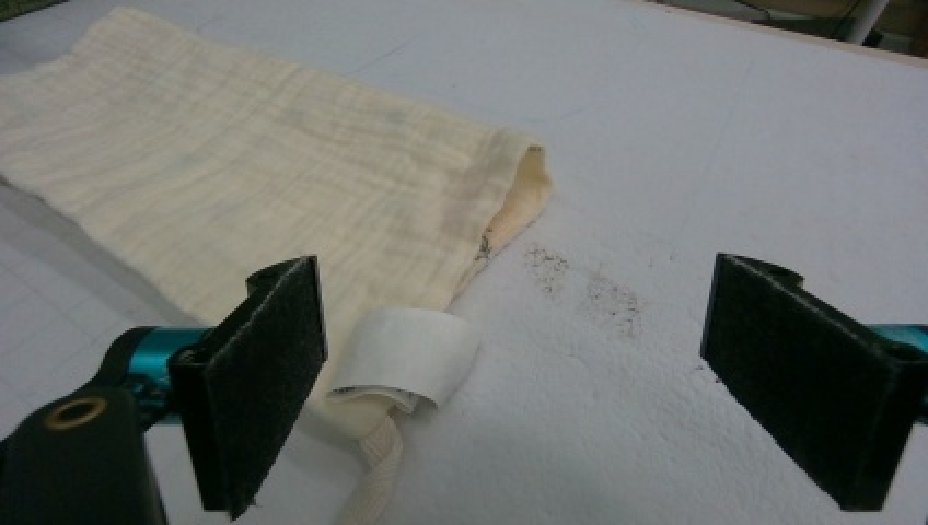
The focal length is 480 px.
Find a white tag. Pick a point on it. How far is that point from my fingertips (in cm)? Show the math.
Where the fingertips would meet: at (501, 289), depth ≈ 11.2 cm
White tag: at (408, 359), depth ≈ 13.8 cm
Forward = object depth − fingertip depth = 13.8 − 11.2 = 2.6 cm
Right of the fingertips ≈ -2.5 cm
Down from the fingertips ≈ 2.2 cm
Straight-line distance = √(forward² + right² + down²) = √(2.6² + (-2.5)² + 2.2²) = 4.2 cm
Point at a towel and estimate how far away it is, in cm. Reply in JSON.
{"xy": [230, 162], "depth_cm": 22.1}
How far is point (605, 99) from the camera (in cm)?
27.0
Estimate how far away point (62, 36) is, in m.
0.326
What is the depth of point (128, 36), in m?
0.284
